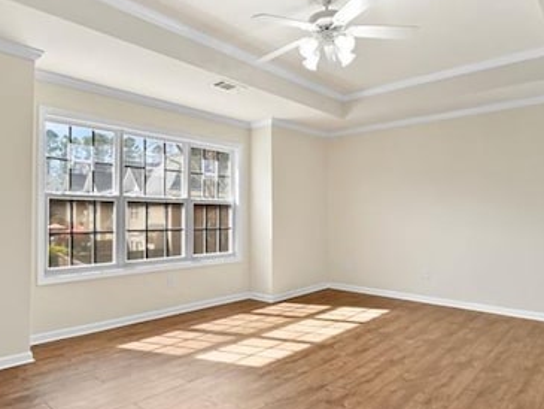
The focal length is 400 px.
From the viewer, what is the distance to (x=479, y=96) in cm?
476

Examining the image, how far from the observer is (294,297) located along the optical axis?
5761 mm

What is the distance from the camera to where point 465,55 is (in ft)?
14.2

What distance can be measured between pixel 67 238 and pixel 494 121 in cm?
512

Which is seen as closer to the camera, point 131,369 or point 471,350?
point 131,369

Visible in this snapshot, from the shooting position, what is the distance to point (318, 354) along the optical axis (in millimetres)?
3449

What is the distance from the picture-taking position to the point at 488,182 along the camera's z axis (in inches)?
204

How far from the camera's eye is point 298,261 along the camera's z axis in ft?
19.7

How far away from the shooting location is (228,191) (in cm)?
567

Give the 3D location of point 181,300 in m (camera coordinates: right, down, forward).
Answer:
(-1.15, 1.20, 4.80)

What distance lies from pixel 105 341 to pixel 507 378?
11.1ft

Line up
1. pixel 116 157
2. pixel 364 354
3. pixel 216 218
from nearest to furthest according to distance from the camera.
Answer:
pixel 364 354 → pixel 116 157 → pixel 216 218

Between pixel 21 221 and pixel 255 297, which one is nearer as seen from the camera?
pixel 21 221

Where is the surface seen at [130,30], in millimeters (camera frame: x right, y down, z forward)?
(-1113, -1338, 3066)

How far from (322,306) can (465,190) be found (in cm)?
236

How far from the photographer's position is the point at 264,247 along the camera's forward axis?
5.62 m

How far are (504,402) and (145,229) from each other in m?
3.71

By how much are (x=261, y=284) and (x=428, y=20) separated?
3.70 metres

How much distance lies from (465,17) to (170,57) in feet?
8.03

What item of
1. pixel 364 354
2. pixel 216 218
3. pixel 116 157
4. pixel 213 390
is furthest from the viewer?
pixel 216 218

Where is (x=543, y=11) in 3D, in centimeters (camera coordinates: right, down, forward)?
(183, -131, 296)

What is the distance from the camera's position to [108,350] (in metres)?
3.37

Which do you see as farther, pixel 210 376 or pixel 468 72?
pixel 468 72
